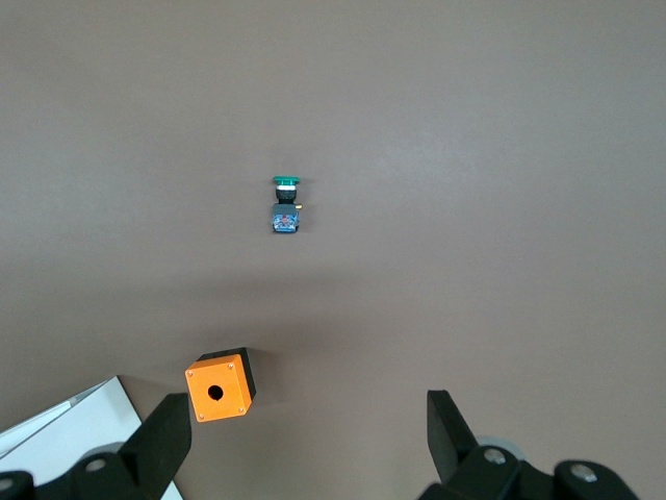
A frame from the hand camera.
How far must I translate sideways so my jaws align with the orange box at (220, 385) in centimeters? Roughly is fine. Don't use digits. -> Fifteen centimetres to the left
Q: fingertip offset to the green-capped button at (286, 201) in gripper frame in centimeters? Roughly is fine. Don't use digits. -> Five centimetres to the left, eight centimetres up, forty-two centimetres forward
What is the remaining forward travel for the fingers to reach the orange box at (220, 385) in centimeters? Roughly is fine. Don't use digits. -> Thirty-eight centimetres
